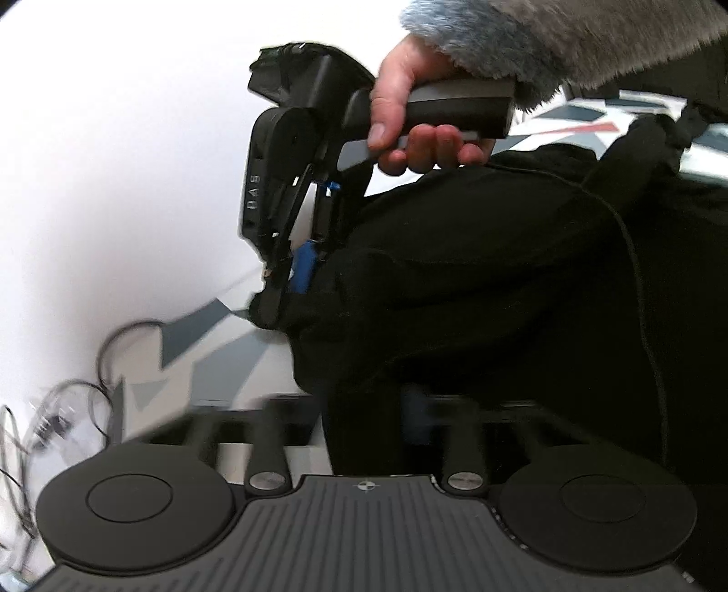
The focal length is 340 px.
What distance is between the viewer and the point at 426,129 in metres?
0.182

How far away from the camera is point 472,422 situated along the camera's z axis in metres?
0.084

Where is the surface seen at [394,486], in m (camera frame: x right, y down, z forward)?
(0.006, 0.036, 0.060)

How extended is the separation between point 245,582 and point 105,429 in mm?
388

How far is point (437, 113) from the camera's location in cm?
17.7

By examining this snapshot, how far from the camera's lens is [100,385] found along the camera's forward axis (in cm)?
34.2

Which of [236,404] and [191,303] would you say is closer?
[236,404]

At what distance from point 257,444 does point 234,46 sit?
412 mm

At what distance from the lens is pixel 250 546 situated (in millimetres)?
42

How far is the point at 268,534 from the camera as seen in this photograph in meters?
0.045

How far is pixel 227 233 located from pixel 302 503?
359 mm

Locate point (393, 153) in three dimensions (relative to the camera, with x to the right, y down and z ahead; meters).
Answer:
(0.017, -0.090, 0.193)

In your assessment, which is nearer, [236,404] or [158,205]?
[236,404]

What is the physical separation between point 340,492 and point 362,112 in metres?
0.207

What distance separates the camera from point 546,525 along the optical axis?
0.142ft

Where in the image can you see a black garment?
[478,296]

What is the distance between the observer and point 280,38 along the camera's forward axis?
0.325 metres

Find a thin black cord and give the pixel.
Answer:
(639, 283)

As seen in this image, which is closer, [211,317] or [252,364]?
[252,364]
